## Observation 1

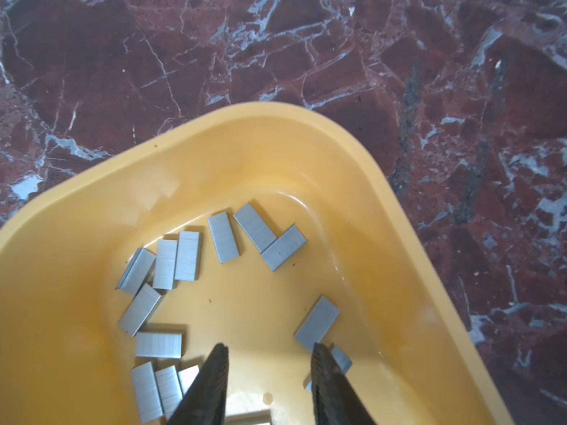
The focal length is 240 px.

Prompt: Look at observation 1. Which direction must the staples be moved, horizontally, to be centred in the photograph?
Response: Right

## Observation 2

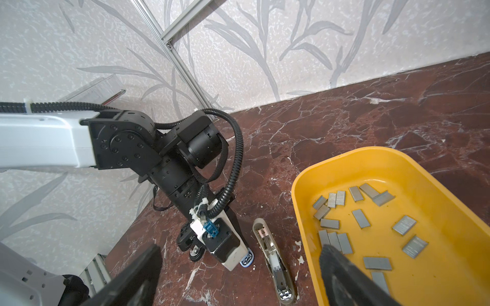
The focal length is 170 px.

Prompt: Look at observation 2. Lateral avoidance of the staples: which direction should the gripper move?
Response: Left

